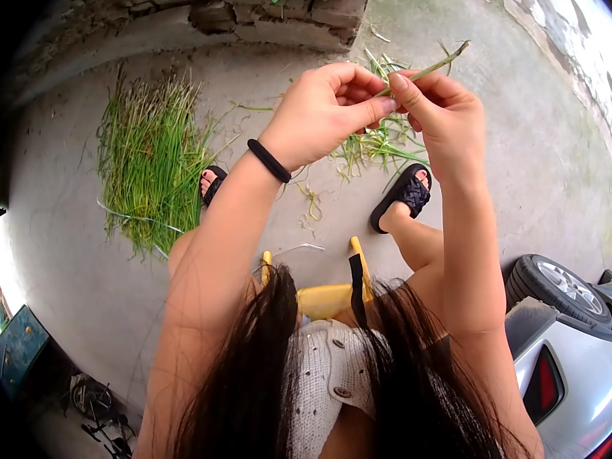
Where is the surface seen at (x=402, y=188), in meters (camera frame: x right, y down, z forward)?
(0.276, -0.119, 0.631)

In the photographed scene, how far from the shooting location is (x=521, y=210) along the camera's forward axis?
699 millimetres

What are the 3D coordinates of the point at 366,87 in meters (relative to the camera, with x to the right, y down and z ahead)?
(0.051, -0.128, 0.177)

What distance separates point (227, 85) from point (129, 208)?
1.796ft

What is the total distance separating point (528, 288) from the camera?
0.552 m

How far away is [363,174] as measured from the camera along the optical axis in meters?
0.681

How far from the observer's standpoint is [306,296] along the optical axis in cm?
51.8

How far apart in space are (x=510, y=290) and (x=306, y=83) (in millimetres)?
1077

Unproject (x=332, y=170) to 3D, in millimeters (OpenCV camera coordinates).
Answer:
(77, -174, 671)

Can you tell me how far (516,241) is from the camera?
29.62 inches

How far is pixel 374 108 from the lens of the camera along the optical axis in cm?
16.8

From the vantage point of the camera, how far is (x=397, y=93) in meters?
0.159

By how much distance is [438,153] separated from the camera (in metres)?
0.162

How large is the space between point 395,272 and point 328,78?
0.811 metres

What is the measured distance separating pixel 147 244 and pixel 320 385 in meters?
0.868

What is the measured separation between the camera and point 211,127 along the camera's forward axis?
0.631m
